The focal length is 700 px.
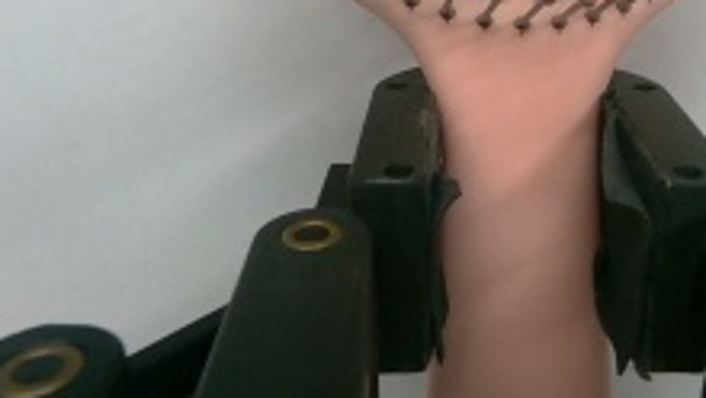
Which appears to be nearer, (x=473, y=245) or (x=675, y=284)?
(x=675, y=284)

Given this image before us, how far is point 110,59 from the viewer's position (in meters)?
0.140

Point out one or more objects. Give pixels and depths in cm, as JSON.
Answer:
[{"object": "pink brush", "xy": [518, 14], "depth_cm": 9.1}]

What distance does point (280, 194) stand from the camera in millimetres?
129

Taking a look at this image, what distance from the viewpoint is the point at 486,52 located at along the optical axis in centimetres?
9.3

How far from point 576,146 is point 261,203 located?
6.0 centimetres

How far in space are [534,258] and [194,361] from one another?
44mm

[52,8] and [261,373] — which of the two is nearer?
[261,373]

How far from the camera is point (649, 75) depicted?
0.392ft

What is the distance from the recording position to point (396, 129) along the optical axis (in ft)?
0.292

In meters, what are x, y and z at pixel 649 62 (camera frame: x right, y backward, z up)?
(0.054, -0.120, 0.025)

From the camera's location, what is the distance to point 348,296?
67 millimetres

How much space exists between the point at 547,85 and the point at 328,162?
48mm

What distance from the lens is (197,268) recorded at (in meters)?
0.130

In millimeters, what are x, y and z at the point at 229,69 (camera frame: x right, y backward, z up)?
(-23, -135, 25)

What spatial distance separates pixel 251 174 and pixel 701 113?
8.2cm

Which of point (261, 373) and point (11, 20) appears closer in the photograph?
point (261, 373)

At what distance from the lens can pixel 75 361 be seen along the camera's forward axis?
0.066 m
